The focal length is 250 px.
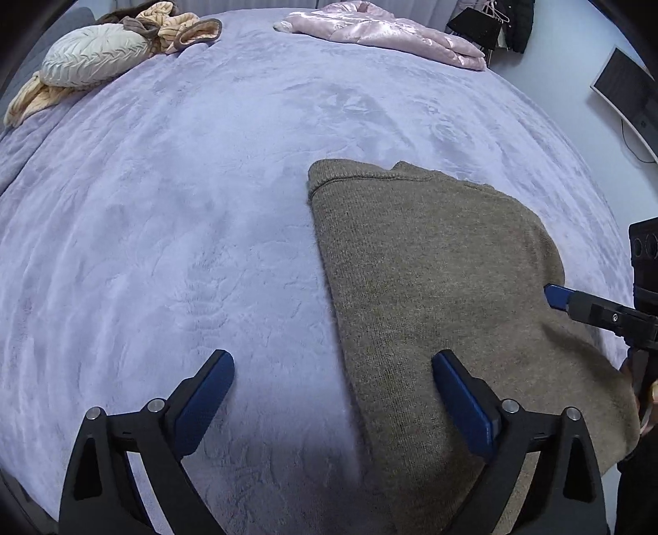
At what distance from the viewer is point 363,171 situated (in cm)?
16.3

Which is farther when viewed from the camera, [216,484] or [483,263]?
[483,263]

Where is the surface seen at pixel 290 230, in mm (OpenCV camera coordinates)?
(-27, -33, 165)

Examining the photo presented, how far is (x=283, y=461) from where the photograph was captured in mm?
103

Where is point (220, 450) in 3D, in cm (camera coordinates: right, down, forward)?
(-5.7, 8.6, 9.9)

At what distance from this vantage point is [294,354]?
12.9 cm

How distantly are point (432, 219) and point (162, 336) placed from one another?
0.18 m

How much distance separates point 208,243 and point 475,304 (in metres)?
0.17

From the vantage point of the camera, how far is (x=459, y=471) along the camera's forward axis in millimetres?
75

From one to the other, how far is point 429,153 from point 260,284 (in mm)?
222

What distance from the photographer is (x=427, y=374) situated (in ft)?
0.34

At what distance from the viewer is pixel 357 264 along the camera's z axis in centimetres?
13.1

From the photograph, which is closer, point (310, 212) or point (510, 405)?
point (510, 405)

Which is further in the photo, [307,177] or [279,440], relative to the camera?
[307,177]

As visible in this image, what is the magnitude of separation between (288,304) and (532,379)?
0.16 m

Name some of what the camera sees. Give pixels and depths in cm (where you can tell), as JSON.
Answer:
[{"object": "olive-brown knitted sweater", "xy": [432, 288], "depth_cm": 12.5}, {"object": "round cream pillow", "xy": [93, 54]}, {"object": "pink satin jacket", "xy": [382, 30]}, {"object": "lavender blanket", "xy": [185, 205], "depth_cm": 16.3}]

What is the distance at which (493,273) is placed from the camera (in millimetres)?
138

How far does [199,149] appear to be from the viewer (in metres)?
0.19
